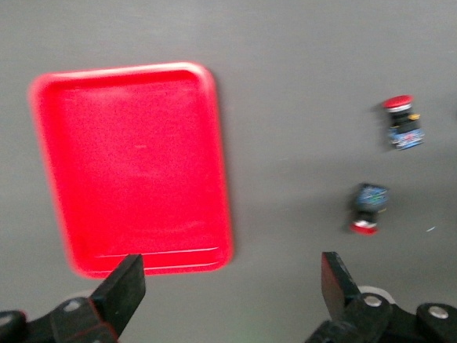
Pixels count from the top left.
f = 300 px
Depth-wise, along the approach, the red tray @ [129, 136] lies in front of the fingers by 12.5 in.
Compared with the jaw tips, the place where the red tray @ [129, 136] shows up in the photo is higher.
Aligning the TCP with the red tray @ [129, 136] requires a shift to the left.
